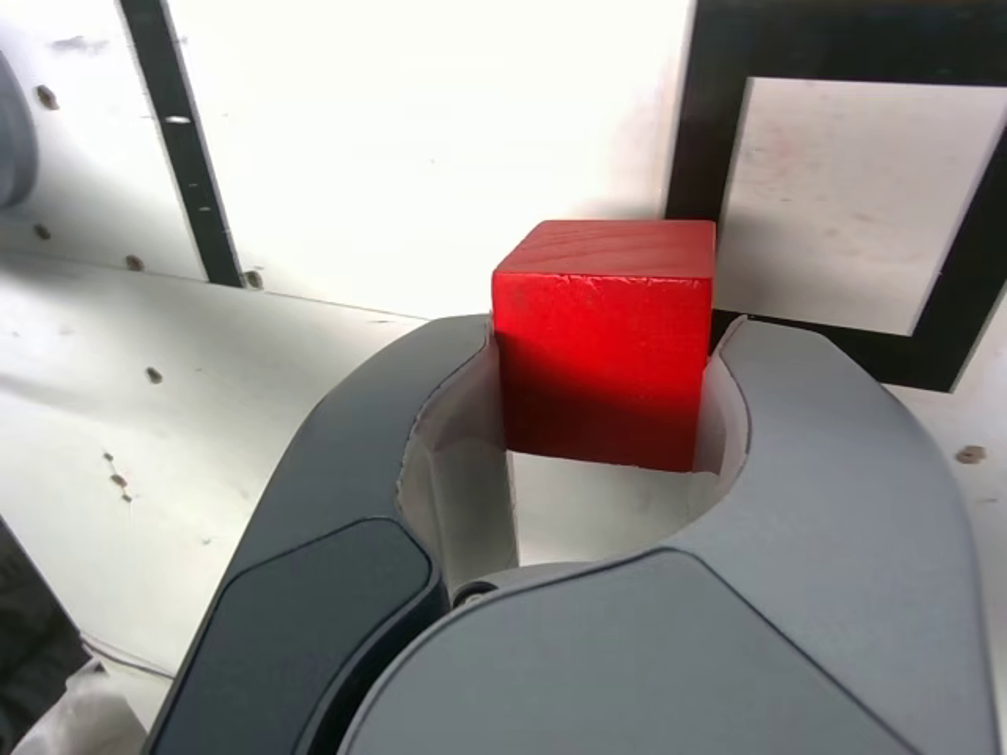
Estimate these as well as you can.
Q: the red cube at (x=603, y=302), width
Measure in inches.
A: Around 1.5 inches
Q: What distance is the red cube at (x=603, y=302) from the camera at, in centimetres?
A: Around 10.9 centimetres
